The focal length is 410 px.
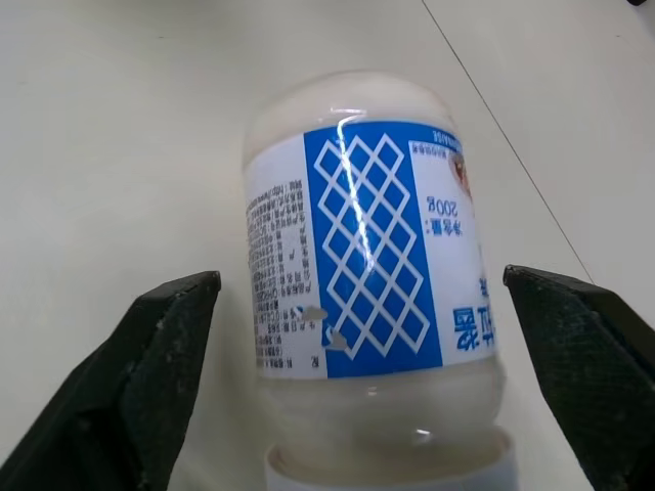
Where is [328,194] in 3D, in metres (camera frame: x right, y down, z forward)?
(0.001, -0.010, 0.080)

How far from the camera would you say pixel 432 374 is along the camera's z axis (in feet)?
0.242

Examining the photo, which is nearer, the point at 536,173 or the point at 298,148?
the point at 298,148

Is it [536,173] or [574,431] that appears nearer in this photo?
[574,431]

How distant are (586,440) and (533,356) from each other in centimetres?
1.8

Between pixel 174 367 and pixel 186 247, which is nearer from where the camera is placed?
pixel 174 367

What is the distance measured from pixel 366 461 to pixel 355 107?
2.73 inches

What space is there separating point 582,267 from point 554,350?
13.1 cm

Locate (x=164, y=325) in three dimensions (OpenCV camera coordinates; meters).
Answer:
(-0.027, 0.014, 0.069)

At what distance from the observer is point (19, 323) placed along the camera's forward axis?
95 millimetres

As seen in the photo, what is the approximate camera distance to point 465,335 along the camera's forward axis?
0.261 feet

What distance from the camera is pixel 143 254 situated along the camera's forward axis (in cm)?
10.5

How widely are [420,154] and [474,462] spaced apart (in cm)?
6.5

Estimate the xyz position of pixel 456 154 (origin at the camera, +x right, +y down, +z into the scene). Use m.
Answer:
(0.031, -0.021, 0.093)

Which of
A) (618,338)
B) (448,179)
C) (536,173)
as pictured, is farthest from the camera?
(536,173)

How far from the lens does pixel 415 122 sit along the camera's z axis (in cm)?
8.6

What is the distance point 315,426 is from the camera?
0.075 m

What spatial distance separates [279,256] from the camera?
0.273 feet

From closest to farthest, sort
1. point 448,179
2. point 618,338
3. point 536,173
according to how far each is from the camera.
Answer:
point 618,338 < point 448,179 < point 536,173

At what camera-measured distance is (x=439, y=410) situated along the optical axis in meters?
0.074

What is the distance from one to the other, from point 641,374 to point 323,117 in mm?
71

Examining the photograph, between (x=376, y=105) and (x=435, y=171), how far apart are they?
19mm

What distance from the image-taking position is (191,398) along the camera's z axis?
0.254 ft
